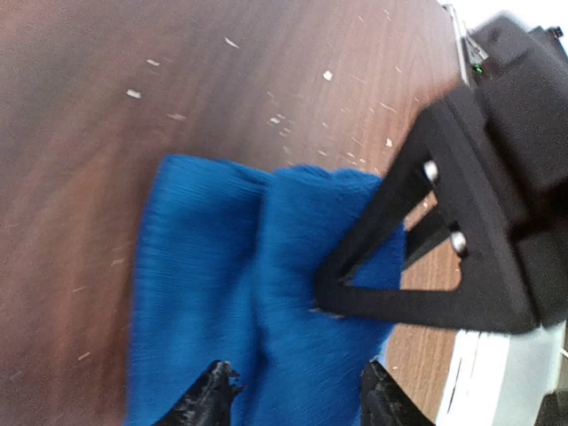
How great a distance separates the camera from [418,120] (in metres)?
0.08

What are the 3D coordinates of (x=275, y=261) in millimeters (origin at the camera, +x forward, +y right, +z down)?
(117, -6, 16)

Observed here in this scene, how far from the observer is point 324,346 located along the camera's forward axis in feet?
0.36

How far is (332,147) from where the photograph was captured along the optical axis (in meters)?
0.17

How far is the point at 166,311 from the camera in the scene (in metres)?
0.11

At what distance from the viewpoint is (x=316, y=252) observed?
117mm

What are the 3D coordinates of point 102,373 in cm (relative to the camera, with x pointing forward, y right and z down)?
(9.3, -7.6, 6.1)

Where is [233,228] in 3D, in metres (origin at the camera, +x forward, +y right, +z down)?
(0.125, -0.024, 0.003)

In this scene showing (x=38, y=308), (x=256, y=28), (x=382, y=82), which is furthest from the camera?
(x=382, y=82)

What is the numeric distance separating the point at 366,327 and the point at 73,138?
0.15 meters

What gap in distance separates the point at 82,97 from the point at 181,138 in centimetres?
5.4

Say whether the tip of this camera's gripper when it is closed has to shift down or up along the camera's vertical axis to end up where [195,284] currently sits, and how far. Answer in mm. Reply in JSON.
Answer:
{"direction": "up", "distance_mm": 27}

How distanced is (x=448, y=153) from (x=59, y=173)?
0.14m

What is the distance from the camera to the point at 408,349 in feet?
0.59

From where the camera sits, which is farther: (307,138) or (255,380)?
(307,138)

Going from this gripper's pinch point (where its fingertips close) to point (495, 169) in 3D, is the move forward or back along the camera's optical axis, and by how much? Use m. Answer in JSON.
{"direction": "back", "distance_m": 0.037}

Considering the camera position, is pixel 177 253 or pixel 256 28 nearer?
pixel 177 253

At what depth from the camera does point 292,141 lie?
0.522 ft

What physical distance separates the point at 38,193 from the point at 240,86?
113 mm

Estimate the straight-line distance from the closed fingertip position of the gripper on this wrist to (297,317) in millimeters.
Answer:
27

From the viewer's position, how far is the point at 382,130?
0.663ft

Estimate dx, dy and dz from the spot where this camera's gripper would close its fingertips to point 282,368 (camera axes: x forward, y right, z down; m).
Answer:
(0.020, -0.005, 0.007)

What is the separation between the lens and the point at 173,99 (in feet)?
0.42

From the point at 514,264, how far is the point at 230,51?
16.7 centimetres

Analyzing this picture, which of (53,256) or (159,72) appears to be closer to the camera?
(53,256)

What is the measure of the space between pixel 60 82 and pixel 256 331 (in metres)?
0.15

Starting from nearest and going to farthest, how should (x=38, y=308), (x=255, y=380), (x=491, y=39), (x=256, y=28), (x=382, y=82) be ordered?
(x=491, y=39)
(x=38, y=308)
(x=255, y=380)
(x=256, y=28)
(x=382, y=82)
